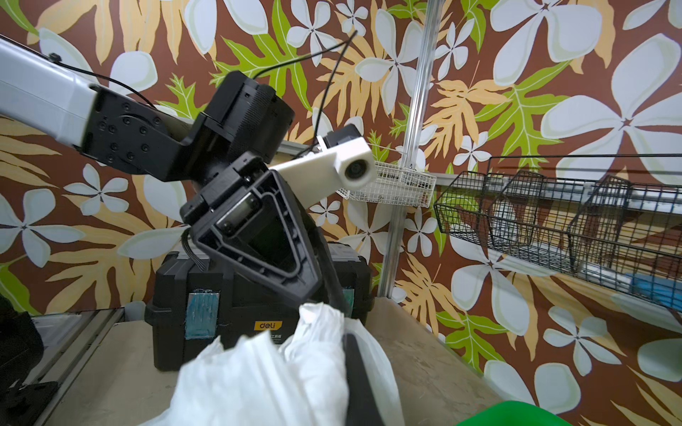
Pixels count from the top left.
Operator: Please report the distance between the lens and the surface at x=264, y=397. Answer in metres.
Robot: approx. 0.063 m
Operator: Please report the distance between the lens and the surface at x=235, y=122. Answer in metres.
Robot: approx. 0.222 m
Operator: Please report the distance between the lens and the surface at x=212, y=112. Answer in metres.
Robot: approx. 0.224 m
